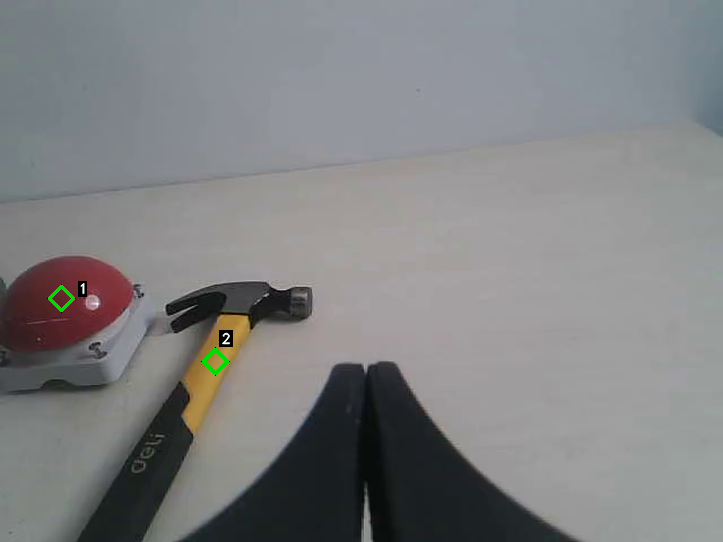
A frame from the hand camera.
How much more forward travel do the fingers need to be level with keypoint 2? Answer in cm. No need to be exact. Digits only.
22

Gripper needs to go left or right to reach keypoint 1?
left

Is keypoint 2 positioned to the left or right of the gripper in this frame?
left

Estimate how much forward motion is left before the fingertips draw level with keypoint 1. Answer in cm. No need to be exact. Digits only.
24

